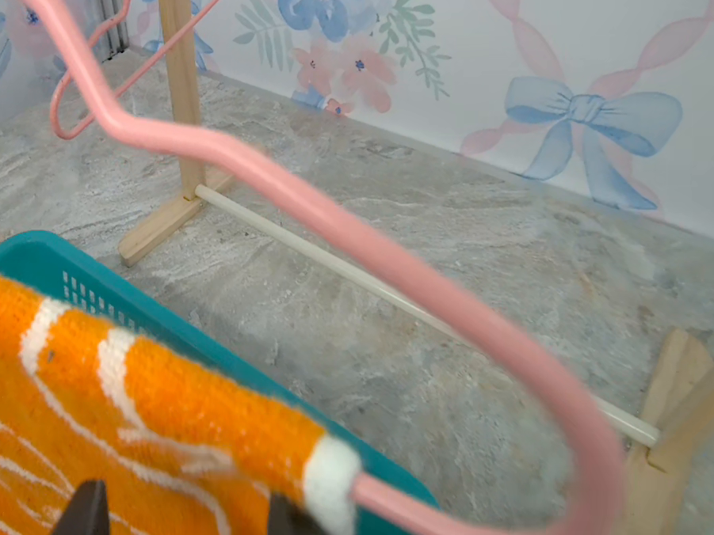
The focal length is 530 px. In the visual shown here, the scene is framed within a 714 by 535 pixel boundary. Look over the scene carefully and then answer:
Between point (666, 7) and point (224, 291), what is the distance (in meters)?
0.448

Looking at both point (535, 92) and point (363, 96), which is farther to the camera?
point (363, 96)

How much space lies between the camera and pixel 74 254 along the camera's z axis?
37.1cm

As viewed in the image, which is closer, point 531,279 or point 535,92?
point 531,279

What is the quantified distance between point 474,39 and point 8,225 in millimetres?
546

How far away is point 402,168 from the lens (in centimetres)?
64.9

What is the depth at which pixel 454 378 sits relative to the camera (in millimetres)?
482

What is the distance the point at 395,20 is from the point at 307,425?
61.7 cm

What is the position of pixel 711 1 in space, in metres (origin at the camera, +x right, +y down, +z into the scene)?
(0.278, -0.208, 0.518)

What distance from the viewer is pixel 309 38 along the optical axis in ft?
2.247

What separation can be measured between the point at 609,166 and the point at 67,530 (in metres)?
0.644

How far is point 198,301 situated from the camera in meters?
0.488

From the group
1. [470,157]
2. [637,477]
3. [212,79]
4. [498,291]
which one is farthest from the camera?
[212,79]

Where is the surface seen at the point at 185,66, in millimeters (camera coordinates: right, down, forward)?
(-154, -171, 451)

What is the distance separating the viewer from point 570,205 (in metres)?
0.638

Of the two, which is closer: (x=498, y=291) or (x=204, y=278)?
(x=204, y=278)

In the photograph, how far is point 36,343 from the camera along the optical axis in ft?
0.300

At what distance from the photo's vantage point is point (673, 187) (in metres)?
0.624

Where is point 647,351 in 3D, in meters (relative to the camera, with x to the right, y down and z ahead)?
(0.222, 0.059, 0.526)

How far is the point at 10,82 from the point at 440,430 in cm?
73.6

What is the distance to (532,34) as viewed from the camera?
0.583 metres

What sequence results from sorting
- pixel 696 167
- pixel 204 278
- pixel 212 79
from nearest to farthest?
pixel 204 278, pixel 696 167, pixel 212 79

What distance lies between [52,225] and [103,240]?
7.0cm
